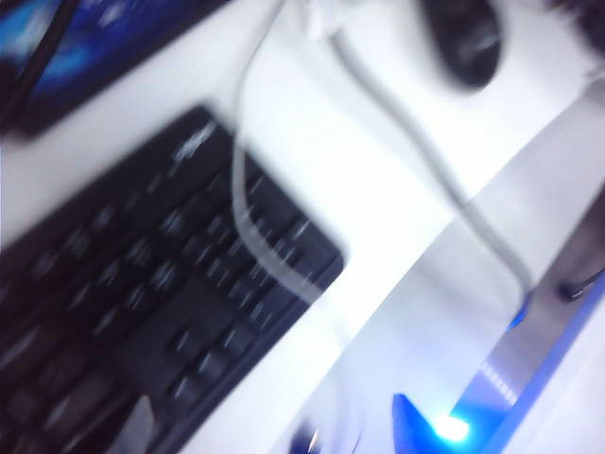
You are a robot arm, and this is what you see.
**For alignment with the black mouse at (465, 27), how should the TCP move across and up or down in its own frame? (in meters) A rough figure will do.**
To center the black mouse at (465, 27) on the tool axis, the gripper moves 0.13 m to the right and 0.05 m up.

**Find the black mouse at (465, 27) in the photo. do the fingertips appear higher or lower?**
In the photo, the fingertips appear lower than the black mouse at (465, 27).

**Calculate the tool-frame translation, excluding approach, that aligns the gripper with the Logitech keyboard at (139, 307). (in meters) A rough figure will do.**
To center the Logitech keyboard at (139, 307) on the tool axis, the gripper moves 0.09 m to the left and 0.08 m down.

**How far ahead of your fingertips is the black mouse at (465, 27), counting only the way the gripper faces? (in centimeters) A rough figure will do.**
The fingertips would come level with the black mouse at (465, 27) after a forward move of 31 cm.

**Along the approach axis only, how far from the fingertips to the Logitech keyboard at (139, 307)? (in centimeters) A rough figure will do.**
In the gripper's forward direction, the gap from the tips to the Logitech keyboard at (139, 307) measures 13 cm.

